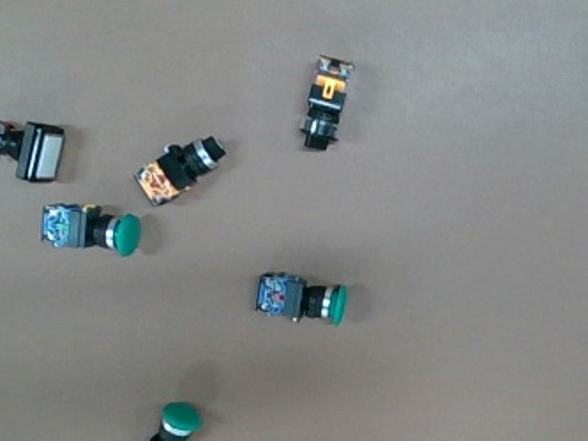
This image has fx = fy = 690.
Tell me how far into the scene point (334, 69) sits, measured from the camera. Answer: Approx. 58.5 cm
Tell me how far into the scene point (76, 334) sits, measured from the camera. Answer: Approx. 67.3 cm
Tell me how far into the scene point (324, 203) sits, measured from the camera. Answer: Approx. 62.7 cm
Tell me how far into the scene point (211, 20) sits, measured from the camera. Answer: Approx. 62.3 cm
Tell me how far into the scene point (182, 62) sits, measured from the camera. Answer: Approx. 63.1 cm
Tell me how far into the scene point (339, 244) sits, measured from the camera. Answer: Approx. 63.0 cm
